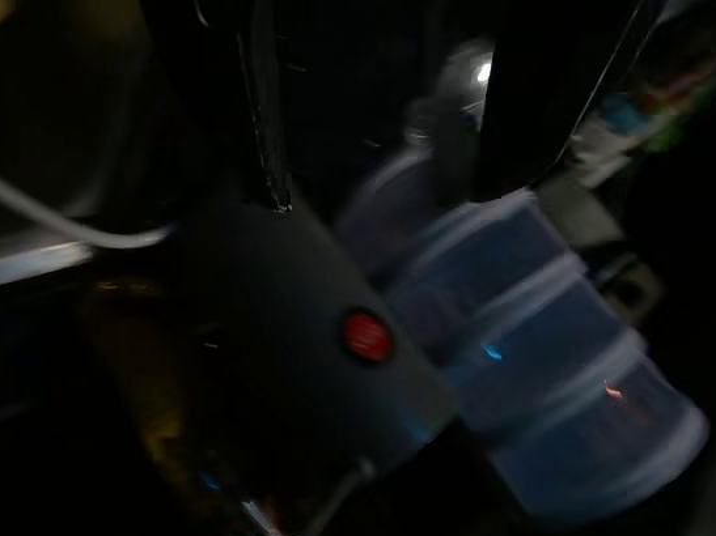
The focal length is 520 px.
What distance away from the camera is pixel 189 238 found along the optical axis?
400 millimetres

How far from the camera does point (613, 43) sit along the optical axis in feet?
0.226

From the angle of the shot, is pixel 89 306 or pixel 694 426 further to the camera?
pixel 694 426

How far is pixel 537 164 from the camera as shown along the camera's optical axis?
0.092 metres

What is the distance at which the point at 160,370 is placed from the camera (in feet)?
1.446

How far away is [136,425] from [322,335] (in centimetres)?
17.4

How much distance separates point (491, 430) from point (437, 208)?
24.0 centimetres

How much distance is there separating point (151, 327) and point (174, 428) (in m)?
0.092

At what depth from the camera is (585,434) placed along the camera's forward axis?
519 millimetres

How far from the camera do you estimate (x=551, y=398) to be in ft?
1.699

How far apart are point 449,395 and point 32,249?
12.96 inches

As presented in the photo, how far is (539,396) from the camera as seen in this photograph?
52.3 centimetres

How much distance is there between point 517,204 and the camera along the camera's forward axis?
1.941ft

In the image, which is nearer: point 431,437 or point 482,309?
point 431,437

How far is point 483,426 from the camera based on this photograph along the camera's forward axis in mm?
539

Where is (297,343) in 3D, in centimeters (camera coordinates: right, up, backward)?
(-4.3, -5.4, -37.1)

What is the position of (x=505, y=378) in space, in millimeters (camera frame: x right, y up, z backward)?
(152, -114, -538)

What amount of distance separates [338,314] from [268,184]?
0.292m

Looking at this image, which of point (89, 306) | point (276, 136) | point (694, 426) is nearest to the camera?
point (276, 136)

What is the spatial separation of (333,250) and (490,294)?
21.4cm

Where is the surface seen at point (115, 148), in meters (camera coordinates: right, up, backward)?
(-0.162, 0.080, -0.341)

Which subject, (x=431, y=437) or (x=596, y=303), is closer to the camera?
(x=431, y=437)

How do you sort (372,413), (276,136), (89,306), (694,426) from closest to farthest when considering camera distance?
(276,136), (372,413), (89,306), (694,426)
